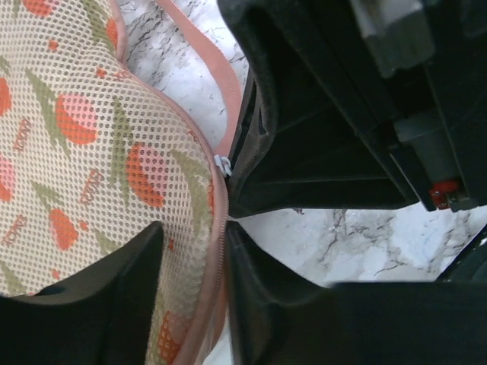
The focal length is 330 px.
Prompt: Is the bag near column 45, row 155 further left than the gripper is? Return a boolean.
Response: True

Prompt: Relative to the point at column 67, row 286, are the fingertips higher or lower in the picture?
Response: Higher.

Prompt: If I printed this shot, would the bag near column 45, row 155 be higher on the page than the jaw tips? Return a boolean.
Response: True.

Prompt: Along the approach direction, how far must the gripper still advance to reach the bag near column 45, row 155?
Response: 40 millimetres.

